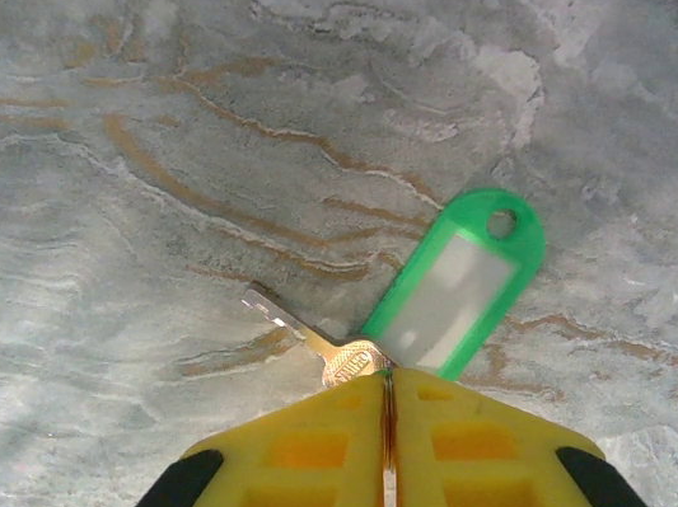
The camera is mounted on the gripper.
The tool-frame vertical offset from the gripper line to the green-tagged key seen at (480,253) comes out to 2.3 cm up.
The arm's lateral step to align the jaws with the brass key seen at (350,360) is 0.8 cm left.
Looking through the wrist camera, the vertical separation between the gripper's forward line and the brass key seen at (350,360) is 0.2 cm up.
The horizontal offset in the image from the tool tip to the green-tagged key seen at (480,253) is 1.7 cm right.
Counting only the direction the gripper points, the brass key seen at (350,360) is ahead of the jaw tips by 0.7 cm.
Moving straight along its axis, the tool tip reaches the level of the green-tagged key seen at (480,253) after 1.3 cm.
